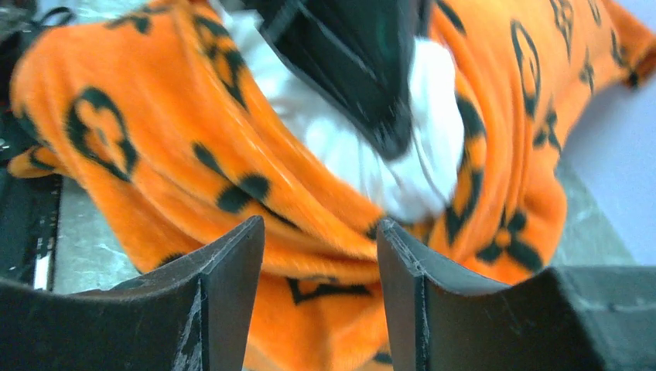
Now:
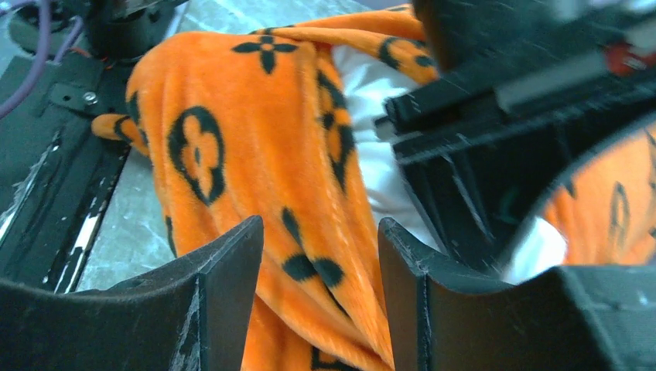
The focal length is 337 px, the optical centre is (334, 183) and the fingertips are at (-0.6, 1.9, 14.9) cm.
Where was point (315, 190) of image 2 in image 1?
[217, 116]
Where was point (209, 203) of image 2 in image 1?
[129, 177]
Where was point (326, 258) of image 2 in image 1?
[248, 174]
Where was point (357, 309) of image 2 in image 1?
[294, 209]
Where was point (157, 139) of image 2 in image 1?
[56, 136]
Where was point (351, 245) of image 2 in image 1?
[267, 151]
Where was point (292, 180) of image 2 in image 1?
[193, 117]
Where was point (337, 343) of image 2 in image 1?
[301, 261]
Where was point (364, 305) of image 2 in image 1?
[300, 203]
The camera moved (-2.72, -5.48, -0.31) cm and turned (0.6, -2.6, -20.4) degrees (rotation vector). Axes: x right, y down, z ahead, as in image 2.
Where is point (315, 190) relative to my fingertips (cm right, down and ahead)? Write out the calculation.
Same point in image 1: (217, 116)
Lens distortion: small
Corrected for the turn = (217, 116) rotated by (-0.6, 2.6, 20.4) degrees = (263, 87)
Shift in y = 87 - 190 = -103 px
Pixels from centre = 87 - 183 = -96 px
Depth = (focal length * move down - pixels from centre * move ahead) / shift = (337 * (-5.48) - (-96) * (-0.31)) / (-103) = (-1846.76 - 29.76) / (-103) = -1876.52 / (-103) = 18.2 cm
Right of the camera = (x - centre x) * depth / focal length = (315 - 334) * 18.2 / 337 = -1.0 cm
Down from the camera = (y - centre y) * depth / focal length = (190 - 183) * 18.2 / 337 = 0.4 cm
From the fingertips = (right, down, depth) - fingertips = (-1.0, 0.4, 18.2) - (-0.6, 1.9, 14.9) = (-0.4, -1.5, 3.3) cm
Is that point where the fingertips would close? no
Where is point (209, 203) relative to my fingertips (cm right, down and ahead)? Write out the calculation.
Same point in image 1: (129, 177)
Lens distortion: small
Corrected for the turn = (129, 177) rotated by (-0.6, 2.6, 20.4) degrees = (163, 114)
Shift in y = 114 - 203 = -89 px
Pixels from centre = 114 - 183 = -69 px
Depth = (focal length * move down - pixels from centre * move ahead) / shift = (337 * (-5.48) - (-69) * (-0.31)) / (-89) = (-1846.76 - 21.39) / (-89) = -1868.15 / (-89) = 21.0 cm
Right of the camera = (x - centre x) * depth / focal length = (209 - 334) * 21.0 / 337 = -7.8 cm
Down from the camera = (y - centre y) * depth / focal length = (203 - 183) * 21.0 / 337 = 1.2 cm
From the fingertips = (right, down, depth) - fingertips = (-7.8, 1.2, 21.0) - (-0.6, 1.9, 14.9) = (-7.2, -0.7, 6.1) cm
Is that point where the fingertips would close? no
